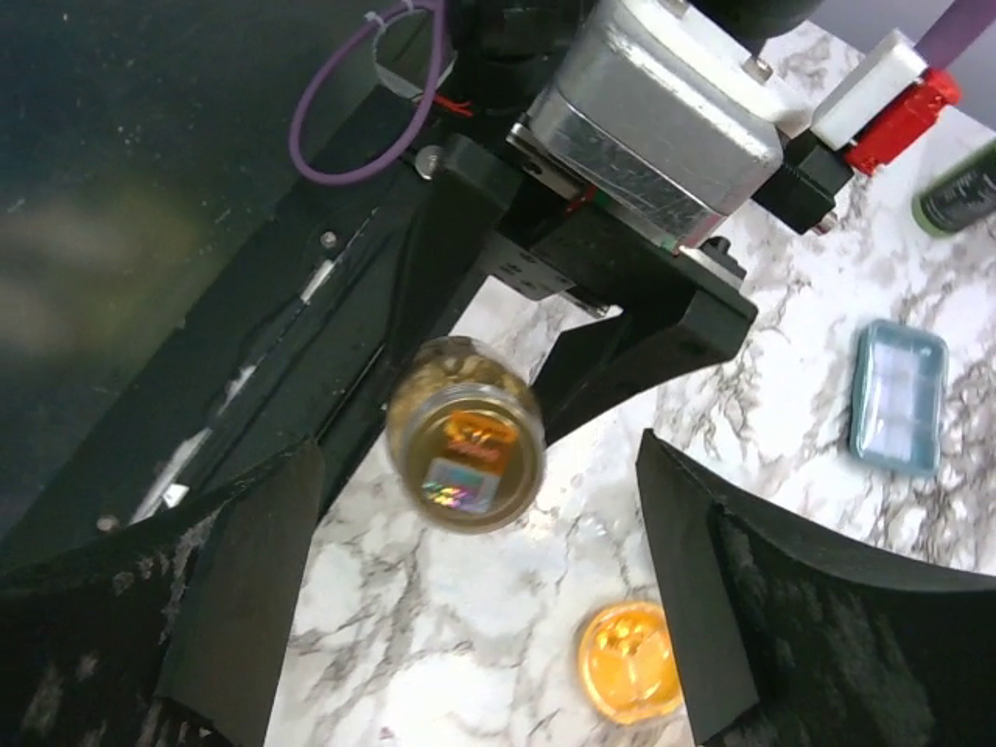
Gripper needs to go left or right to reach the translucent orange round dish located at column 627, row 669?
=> For the translucent orange round dish located at column 627, row 669, it's right.
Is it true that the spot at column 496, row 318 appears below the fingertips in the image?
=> No.
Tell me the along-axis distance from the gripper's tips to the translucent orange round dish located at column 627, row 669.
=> Roughly 28 millimeters ahead of the tips.
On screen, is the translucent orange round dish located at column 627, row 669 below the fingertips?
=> Yes.
